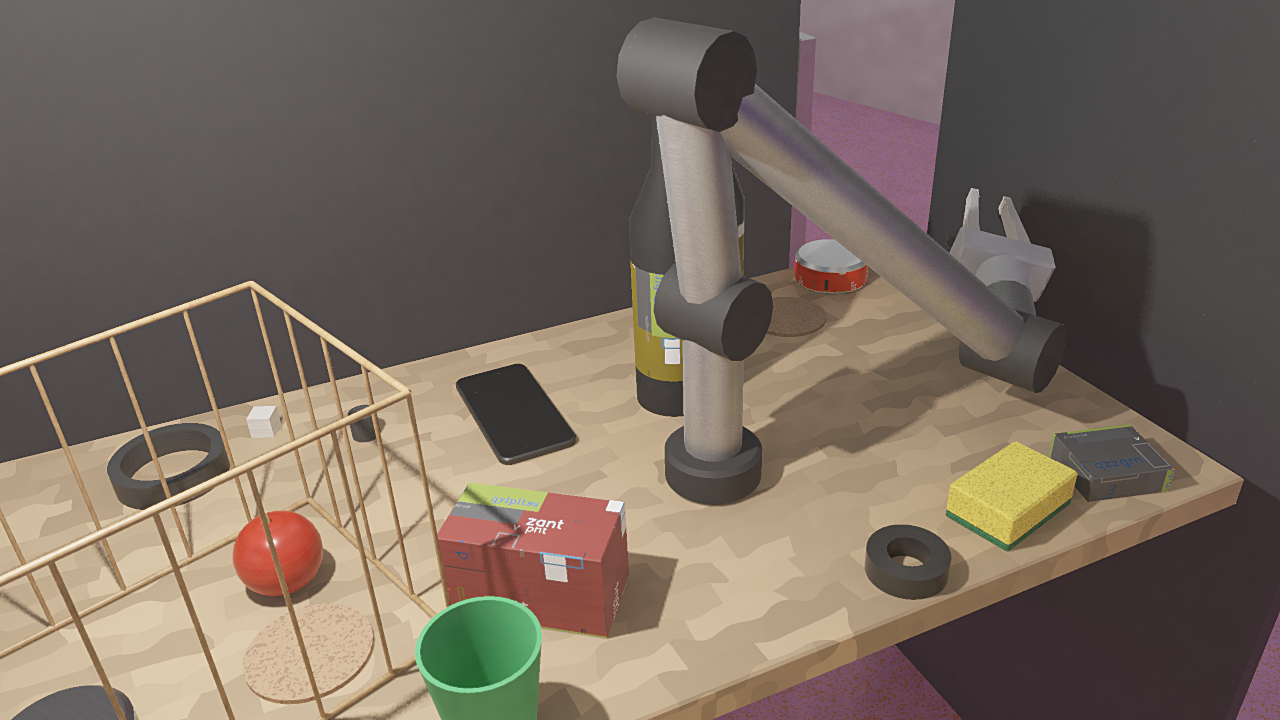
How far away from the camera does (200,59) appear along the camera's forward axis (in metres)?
1.021

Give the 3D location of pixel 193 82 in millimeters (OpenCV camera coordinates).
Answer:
(-462, -287, 1028)

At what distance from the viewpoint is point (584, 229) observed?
1300mm

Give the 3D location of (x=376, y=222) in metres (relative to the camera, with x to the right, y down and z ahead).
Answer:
(-0.312, -0.163, 1.179)

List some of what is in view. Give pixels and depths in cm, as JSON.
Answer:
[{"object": "phone", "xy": [515, 414], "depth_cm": 94.4}, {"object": "box", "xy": [1112, 462], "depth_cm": 82.1}]

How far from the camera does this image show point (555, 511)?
0.718 m

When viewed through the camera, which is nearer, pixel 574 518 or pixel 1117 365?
pixel 574 518

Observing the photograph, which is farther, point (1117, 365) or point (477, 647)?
point (1117, 365)

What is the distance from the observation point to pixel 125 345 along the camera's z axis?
1.123 meters

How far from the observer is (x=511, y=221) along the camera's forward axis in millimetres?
1251

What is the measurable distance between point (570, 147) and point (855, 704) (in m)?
0.944

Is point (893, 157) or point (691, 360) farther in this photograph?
point (893, 157)

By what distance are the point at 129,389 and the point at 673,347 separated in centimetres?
44.2

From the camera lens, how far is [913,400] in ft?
3.130

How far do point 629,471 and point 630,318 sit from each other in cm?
28.0

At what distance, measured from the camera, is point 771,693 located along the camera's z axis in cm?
69.6

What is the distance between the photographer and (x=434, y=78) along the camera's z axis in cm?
112.9

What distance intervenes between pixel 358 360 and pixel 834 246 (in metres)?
0.687
